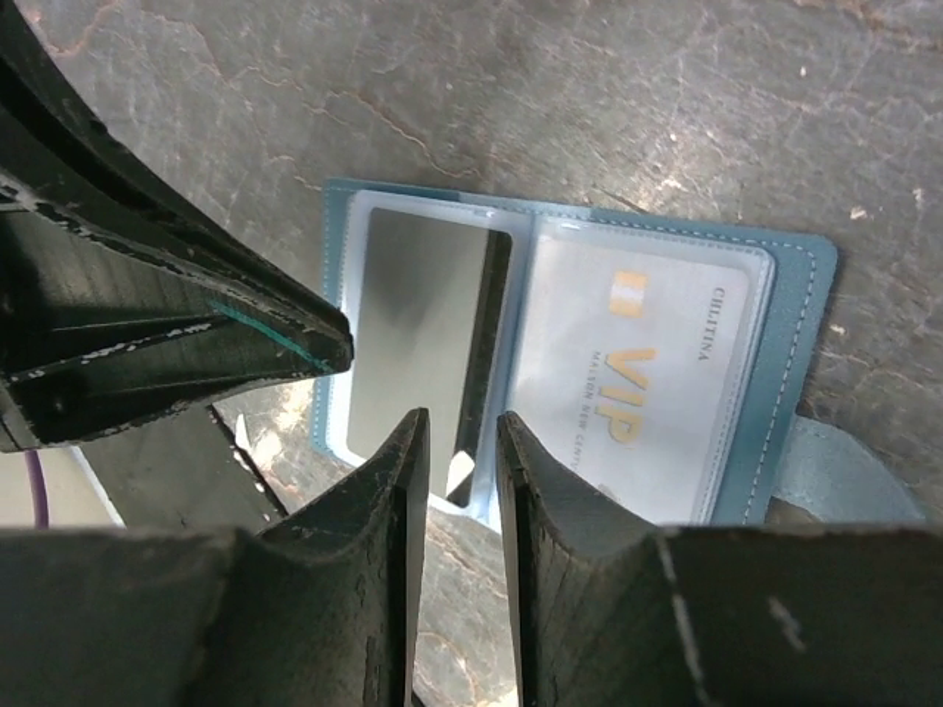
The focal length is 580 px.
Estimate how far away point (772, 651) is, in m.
0.03
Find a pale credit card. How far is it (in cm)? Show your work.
Location: (637, 349)
Edge pixels: (519, 345), (742, 393)
Apparent span = sqrt((742 - 519)^2 + (393 - 345)^2) = 228 px
Actual span: about 6.0 cm
Depth = focal length * actual span / apparent span = 580 * 6.0 / 228 = 15.3 cm
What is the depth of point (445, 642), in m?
0.21
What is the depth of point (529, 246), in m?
0.16
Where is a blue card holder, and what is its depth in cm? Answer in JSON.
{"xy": [803, 258], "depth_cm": 13.2}
